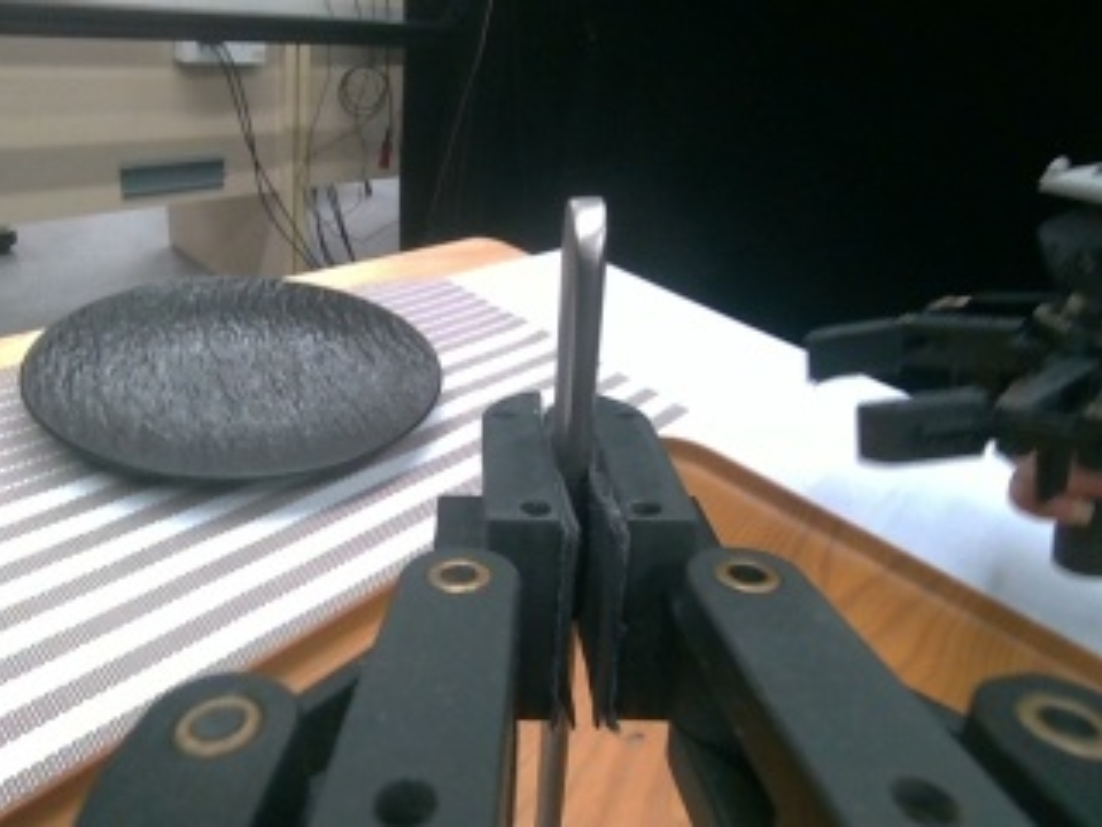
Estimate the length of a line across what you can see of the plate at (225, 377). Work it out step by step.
Actual size: about 20.0 cm
Edges: (22, 379), (439, 379)
Size in pixels = 439 - 22 = 417 px
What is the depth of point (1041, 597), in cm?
35.2
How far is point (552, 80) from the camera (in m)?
1.461
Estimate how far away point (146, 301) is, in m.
0.434
